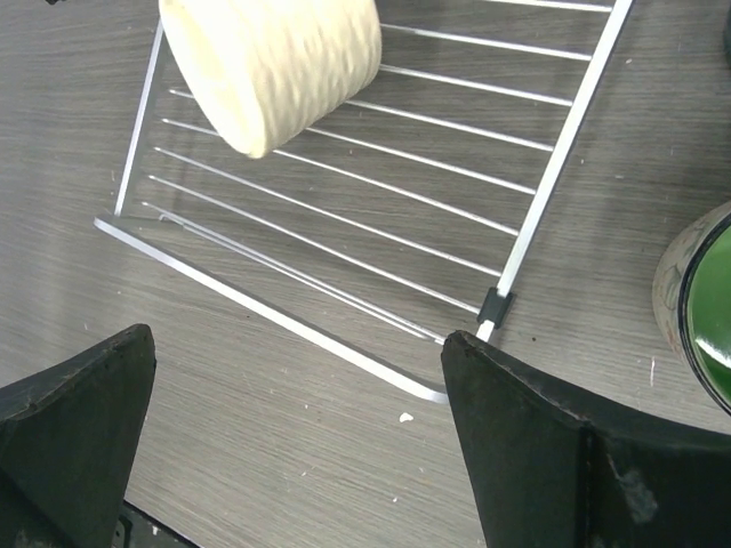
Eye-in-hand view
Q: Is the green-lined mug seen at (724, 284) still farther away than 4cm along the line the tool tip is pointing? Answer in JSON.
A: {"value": true}
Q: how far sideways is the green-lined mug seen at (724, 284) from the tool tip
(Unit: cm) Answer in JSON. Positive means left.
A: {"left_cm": -21.9}
